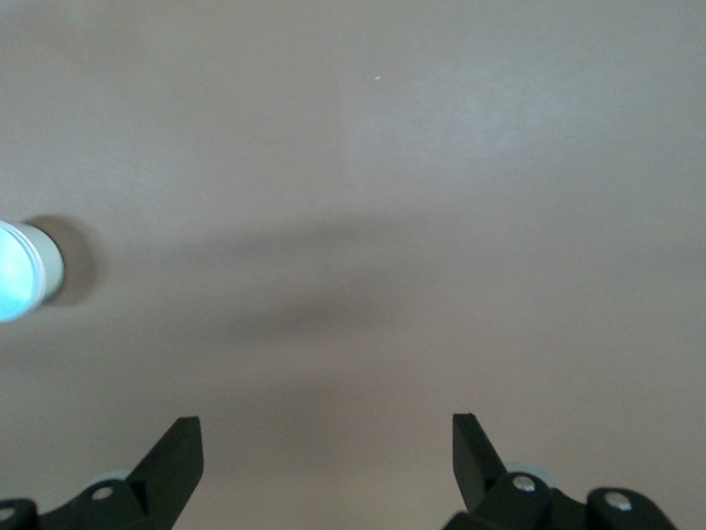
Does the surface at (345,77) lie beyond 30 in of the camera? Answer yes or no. no
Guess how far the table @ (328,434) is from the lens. 22.2 in
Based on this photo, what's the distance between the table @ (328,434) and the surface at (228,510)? 7.9 in
